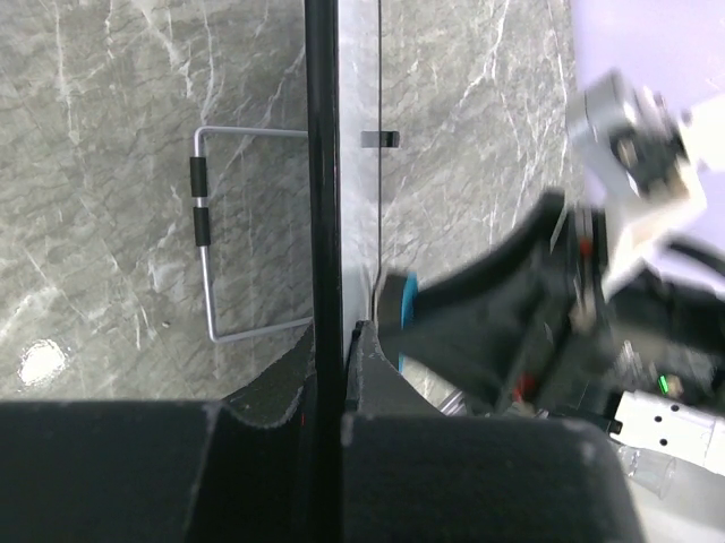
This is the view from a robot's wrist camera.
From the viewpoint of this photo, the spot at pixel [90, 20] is 247 mm away.
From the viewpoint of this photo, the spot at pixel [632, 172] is 161 mm away.
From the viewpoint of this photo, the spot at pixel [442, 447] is 31 mm away.
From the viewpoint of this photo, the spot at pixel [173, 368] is 311 mm away.
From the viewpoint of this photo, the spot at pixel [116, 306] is 281 mm away.
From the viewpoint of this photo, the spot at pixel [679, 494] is 888 mm away.
